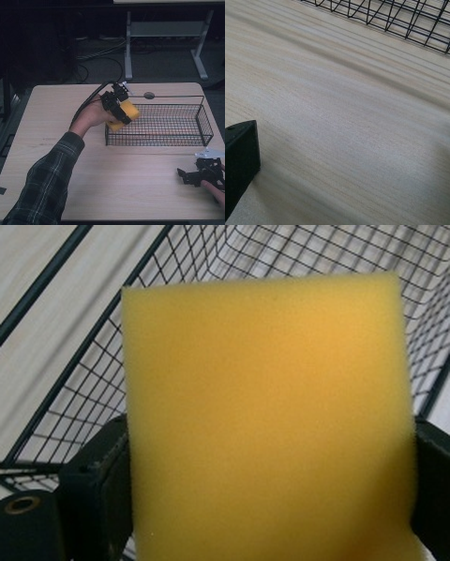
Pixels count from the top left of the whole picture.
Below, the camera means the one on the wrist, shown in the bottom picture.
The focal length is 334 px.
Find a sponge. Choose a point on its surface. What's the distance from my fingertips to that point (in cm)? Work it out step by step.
Where the fingertips would meet: at (264, 430), depth ≈ 11.4 cm
Sponge: at (266, 431), depth ≈ 7.8 cm
Ahead = object depth - fingertip depth = 7.8 - 11.4 = -3.6 cm
Right of the fingertips ≈ -0.2 cm
Down from the fingertips ≈ -0.2 cm
Straight-line distance = √(ahead² + right² + down²) = √((-3.6)² + (-0.2)² + (-0.2)²) = 3.6 cm
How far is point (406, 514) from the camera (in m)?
0.082
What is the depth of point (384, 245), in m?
0.245
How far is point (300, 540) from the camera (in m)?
0.079
